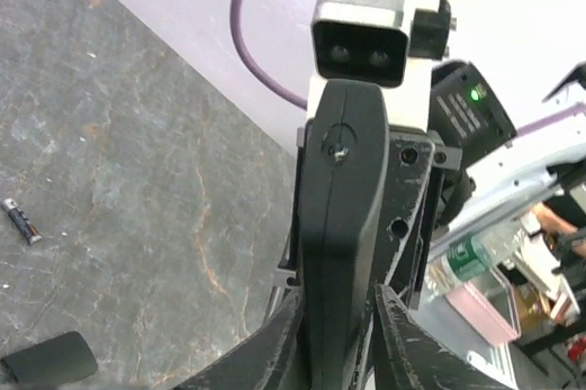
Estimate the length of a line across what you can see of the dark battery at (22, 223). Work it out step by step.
Physical size ~ 4.2 cm
Edge pixels: (4, 199), (35, 241)
Apparent size = sqrt((35 - 4)**2 + (241 - 199)**2) = 52 px
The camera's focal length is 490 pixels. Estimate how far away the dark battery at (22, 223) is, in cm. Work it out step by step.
Distance = focal length * physical size / apparent size = 490 * 4.2 / 52 = 39.6 cm
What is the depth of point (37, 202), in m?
0.423
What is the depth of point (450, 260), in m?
0.901
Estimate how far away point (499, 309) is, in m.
1.018
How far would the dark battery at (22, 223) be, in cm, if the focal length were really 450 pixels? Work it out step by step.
Distance = focal length * physical size / apparent size = 450 * 4.2 / 52 = 36.3 cm
